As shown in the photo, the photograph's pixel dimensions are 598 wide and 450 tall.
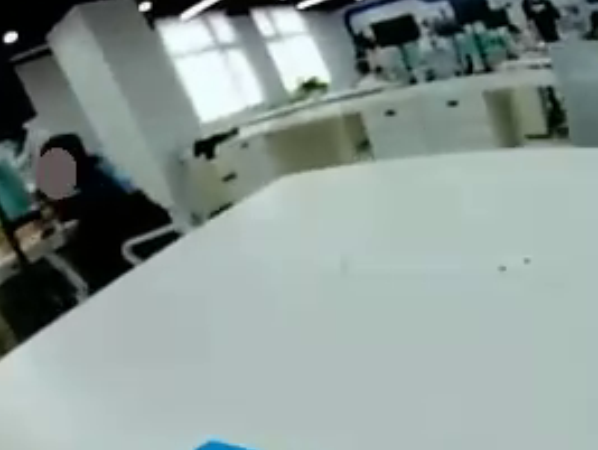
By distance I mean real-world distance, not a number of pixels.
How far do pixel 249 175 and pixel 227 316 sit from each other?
2.836 metres

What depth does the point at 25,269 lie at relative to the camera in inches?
64.13

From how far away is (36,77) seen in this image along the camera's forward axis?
3.883 meters

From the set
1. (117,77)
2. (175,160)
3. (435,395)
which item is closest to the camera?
(435,395)

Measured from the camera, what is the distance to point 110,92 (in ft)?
11.584

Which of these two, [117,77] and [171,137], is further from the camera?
[171,137]

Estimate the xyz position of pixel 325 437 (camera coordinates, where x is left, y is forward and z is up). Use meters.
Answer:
(-0.024, 0.306, -0.143)

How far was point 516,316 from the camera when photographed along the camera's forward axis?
386 millimetres

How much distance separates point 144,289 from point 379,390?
50.5 cm

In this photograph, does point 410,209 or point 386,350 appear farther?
point 410,209

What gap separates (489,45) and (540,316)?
5.181m

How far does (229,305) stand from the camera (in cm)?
57.3

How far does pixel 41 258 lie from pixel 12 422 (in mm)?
1782

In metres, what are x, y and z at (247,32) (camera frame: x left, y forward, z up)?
(0.466, 5.693, 2.467)

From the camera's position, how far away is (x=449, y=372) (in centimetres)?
34.1

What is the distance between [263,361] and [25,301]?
2.129 m

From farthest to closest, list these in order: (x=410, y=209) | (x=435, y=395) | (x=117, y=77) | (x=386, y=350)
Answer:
(x=117, y=77) > (x=410, y=209) > (x=386, y=350) > (x=435, y=395)

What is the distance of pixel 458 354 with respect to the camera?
1.175ft

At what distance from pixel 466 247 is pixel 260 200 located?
2.101 feet

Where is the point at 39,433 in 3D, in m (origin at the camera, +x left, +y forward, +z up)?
(0.261, 0.394, -0.208)

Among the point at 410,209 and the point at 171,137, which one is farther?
the point at 171,137

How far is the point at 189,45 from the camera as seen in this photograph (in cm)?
496.2

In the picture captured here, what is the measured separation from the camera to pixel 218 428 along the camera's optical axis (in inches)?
13.43
